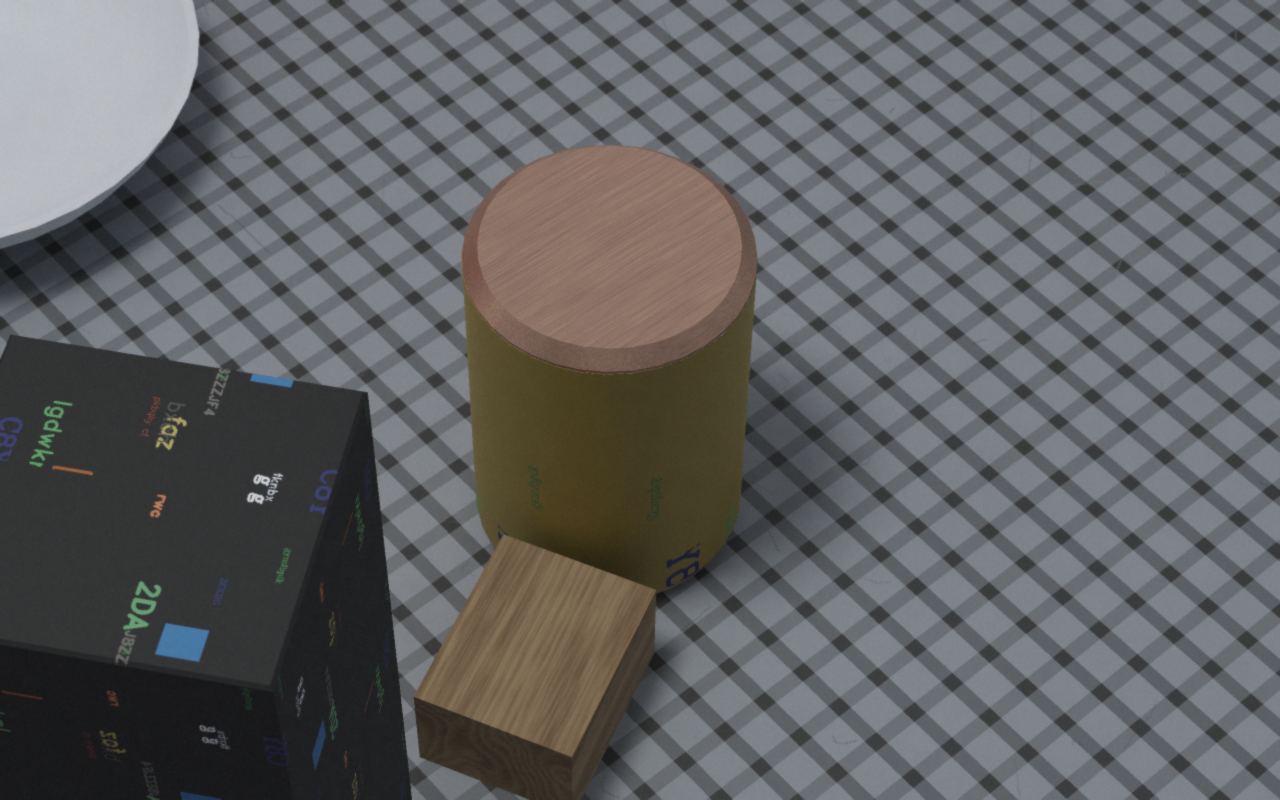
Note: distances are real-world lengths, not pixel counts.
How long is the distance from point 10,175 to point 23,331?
58 mm

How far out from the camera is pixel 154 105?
842 mm

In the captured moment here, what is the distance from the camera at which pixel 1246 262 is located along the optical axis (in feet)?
2.738

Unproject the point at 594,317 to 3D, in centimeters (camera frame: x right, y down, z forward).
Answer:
(-1.1, -2.0, 67.8)

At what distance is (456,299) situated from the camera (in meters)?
0.822

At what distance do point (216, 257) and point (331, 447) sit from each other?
0.307 metres

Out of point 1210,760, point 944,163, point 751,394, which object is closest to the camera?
point 1210,760

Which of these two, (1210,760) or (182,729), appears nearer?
(182,729)

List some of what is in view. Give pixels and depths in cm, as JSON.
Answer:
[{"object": "block", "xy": [536, 673], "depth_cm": 70.9}]

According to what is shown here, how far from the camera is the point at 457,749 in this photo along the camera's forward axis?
717 millimetres

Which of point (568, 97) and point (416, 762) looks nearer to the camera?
point (416, 762)

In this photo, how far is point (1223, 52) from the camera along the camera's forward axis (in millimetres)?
887

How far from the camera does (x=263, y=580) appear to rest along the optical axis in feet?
1.695

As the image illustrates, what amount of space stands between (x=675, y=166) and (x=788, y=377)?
0.383 ft

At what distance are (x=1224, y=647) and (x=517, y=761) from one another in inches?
7.73

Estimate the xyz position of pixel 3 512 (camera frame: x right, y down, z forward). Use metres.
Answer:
(-0.120, 0.021, 0.525)

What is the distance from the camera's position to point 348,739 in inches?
22.90

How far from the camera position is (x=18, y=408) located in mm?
540
